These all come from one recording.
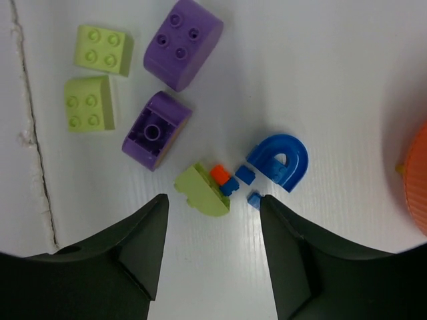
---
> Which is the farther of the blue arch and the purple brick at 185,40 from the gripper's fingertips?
purple brick
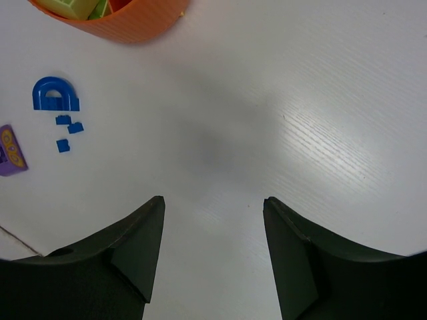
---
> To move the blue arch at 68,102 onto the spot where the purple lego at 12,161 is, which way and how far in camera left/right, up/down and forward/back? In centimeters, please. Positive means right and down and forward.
(-8.3, 7.0, 1.8)
